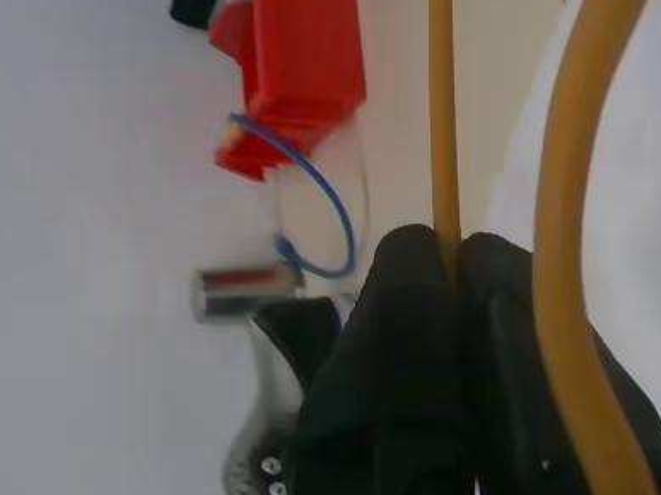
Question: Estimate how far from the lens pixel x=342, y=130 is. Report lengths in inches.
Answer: Approx. 20.2 in.

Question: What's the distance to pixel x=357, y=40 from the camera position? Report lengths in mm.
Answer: Approx. 478 mm.

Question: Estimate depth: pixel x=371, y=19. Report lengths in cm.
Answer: Approx. 46.9 cm.

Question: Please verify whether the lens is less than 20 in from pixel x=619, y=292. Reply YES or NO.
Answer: YES.

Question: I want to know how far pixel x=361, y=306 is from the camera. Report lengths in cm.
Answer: Approx. 7.3 cm.

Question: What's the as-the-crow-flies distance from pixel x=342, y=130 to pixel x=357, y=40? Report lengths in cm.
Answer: Approx. 7.1 cm.

